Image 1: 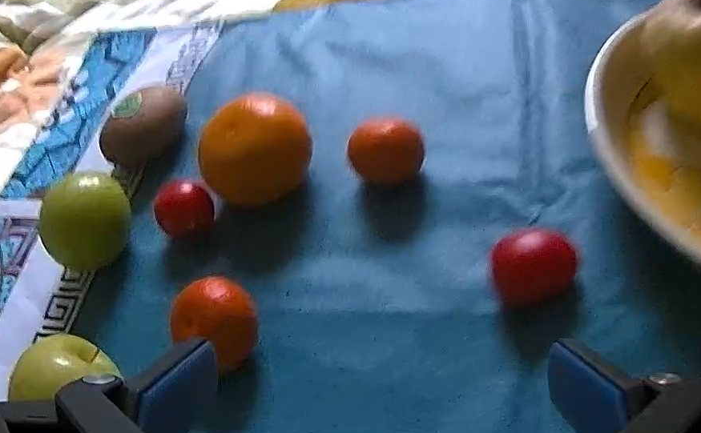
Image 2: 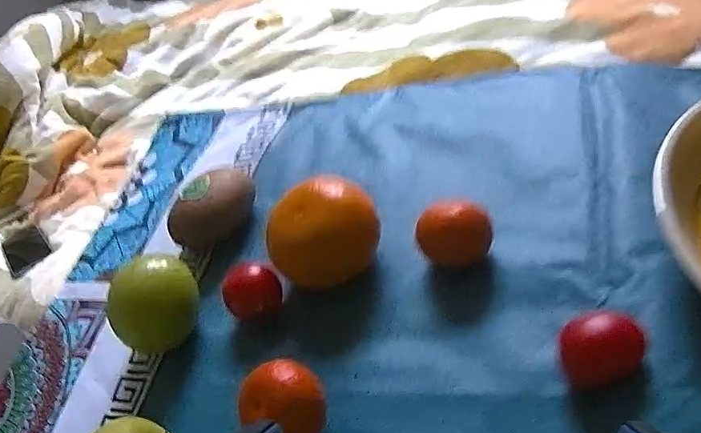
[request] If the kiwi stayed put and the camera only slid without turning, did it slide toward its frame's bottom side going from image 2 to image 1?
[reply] Yes.
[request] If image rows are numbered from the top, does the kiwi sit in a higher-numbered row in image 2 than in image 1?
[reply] Yes.
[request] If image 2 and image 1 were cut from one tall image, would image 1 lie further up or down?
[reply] Down.
